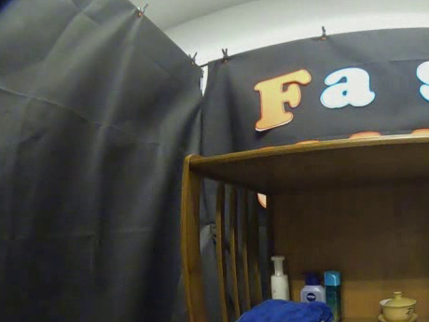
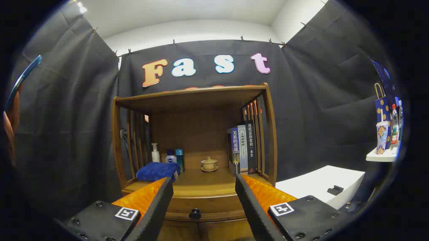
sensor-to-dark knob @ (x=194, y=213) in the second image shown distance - 0.384 m
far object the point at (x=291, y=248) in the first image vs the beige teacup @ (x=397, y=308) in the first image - The point at (x=291, y=248) in the first image
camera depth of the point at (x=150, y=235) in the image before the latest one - 1.218 m
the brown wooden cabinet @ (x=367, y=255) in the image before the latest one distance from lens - 0.694 m
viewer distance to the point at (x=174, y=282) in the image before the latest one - 1.220 m
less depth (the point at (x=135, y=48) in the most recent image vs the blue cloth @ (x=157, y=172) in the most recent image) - The blue cloth @ (x=157, y=172) in the most recent image
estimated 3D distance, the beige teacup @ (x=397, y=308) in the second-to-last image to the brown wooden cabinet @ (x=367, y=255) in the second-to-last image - 0.202 m
